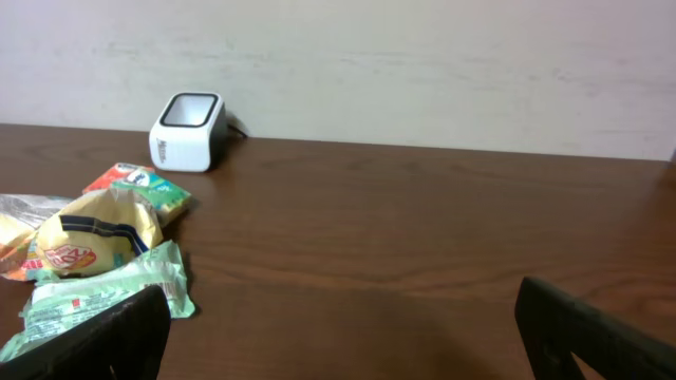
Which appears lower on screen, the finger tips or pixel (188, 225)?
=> The finger tips
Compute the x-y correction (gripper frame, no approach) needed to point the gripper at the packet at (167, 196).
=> Left by 7.5 in, down by 3.8 in
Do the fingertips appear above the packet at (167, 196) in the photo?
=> No
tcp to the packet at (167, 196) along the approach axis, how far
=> 10.8 in
